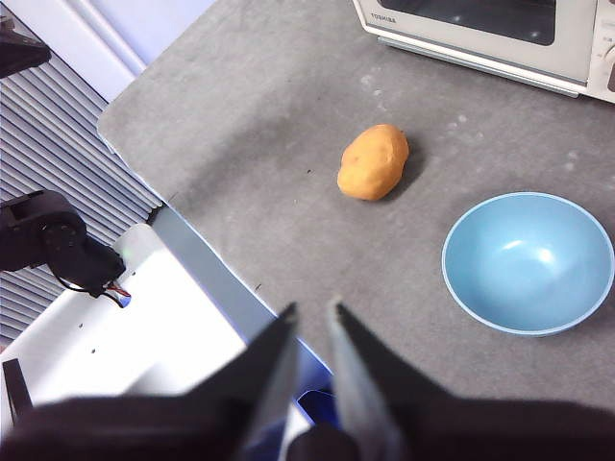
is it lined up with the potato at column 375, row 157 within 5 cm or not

No.

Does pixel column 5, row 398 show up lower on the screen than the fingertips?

Yes.

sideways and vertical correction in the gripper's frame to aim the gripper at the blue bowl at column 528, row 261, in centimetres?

Right: 19.0 cm / down: 9.4 cm.

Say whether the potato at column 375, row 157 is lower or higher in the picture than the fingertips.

Higher.

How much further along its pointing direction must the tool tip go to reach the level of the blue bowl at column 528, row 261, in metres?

~0.233 m.

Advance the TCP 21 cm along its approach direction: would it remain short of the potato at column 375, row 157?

Yes.

